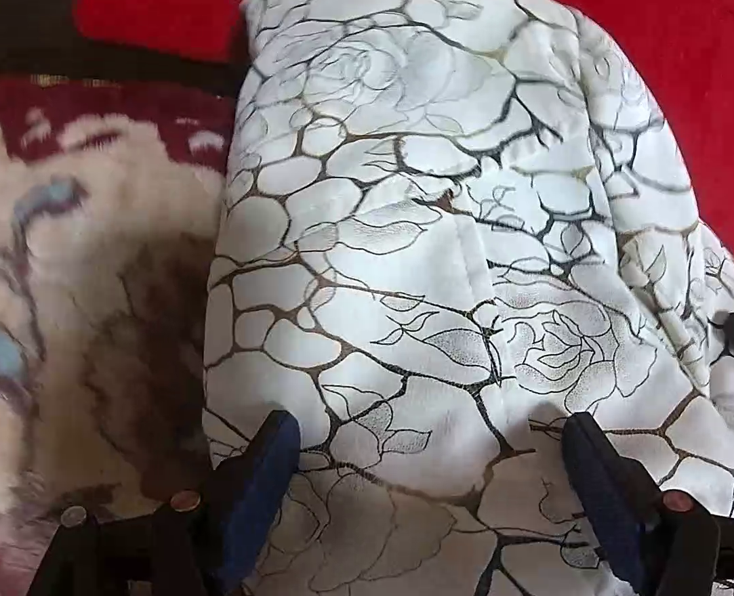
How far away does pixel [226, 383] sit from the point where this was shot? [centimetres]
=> 12.3 centimetres from the camera.
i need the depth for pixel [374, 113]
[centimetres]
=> Around 15.4 centimetres.
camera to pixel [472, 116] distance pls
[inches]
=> Approximately 5.8 inches.
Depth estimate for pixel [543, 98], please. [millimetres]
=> Around 144 millimetres.
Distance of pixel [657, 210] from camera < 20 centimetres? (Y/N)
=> Y
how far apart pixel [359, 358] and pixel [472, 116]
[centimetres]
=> That's roughly 10.2 centimetres.
